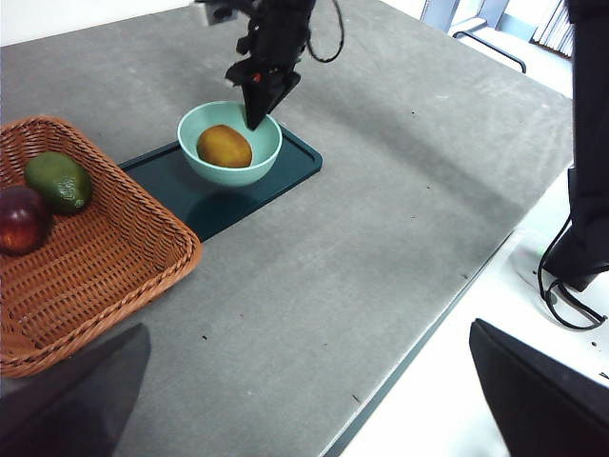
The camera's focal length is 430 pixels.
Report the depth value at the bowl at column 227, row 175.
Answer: 50.3 cm.
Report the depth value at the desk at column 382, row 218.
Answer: 58.2 cm.
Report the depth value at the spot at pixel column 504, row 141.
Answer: 76.2 cm.
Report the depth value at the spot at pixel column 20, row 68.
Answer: 67.4 cm.
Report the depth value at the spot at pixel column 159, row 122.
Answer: 64.2 cm.
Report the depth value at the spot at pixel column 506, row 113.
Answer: 83.0 cm.
